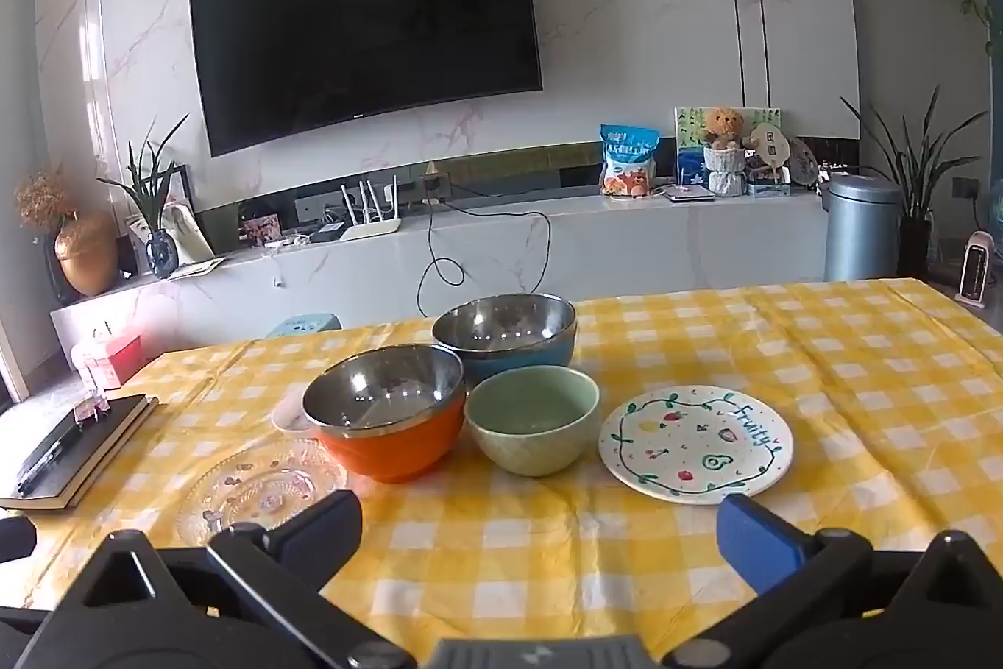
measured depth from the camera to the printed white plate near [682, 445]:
396 millimeters
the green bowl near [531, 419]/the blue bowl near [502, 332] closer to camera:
The green bowl
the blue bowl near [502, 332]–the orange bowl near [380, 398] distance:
137 millimeters
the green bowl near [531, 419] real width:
95 millimeters
